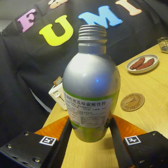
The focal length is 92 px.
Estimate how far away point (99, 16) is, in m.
0.641
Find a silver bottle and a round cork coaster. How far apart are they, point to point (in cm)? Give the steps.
Silver bottle: at (91, 82), depth ≈ 7.3 cm
Round cork coaster: at (132, 102), depth ≈ 29.4 cm
Difference in the image plane ≈ 16.9 cm
Depth difference = 29.4 − 7.3 = 22.1 cm
Distance = √(difference in the image plane² + depth difference²) = √(16.9² + 22.1²) = 27.8 cm
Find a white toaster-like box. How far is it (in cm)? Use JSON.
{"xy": [57, 94], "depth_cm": 43.5}
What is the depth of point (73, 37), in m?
0.692
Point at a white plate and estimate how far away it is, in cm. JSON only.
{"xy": [133, 71], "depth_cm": 44.6}
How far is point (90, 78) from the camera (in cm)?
7.3
